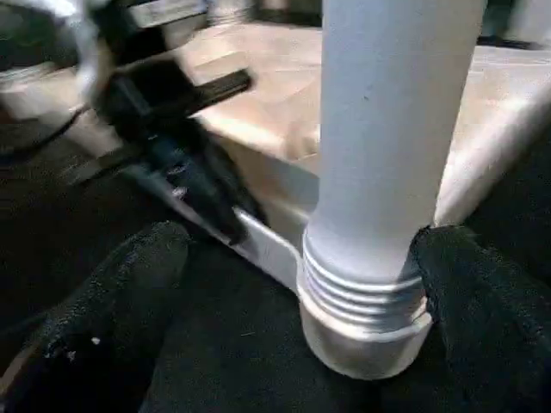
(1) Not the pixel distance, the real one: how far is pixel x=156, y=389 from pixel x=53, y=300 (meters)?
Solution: It's about 0.112 meters.
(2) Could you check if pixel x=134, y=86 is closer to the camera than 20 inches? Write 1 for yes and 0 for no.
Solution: 1
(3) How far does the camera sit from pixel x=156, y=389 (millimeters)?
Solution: It's about 180 millimeters away.
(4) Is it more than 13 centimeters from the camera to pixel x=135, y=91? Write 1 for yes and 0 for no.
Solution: 1
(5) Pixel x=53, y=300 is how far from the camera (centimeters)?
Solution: 23.5 centimeters.
